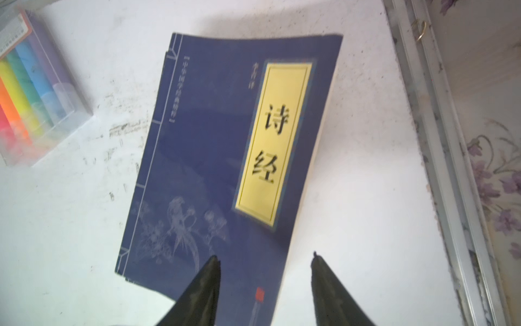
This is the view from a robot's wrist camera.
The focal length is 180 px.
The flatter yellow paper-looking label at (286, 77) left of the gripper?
no

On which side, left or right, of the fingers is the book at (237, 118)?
Left.

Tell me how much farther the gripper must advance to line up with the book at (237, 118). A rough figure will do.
0.06 metres in the pointing direction.

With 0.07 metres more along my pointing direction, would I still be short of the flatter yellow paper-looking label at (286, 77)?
no

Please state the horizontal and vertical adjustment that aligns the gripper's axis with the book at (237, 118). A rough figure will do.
Move 0.02 metres to the left and 0.06 metres up.

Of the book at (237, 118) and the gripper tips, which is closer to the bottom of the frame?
The gripper tips are nearer the bottom of the frame than the book at (237, 118).

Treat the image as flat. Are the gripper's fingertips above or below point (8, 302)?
In the image, the gripper's fingertips are above point (8, 302).

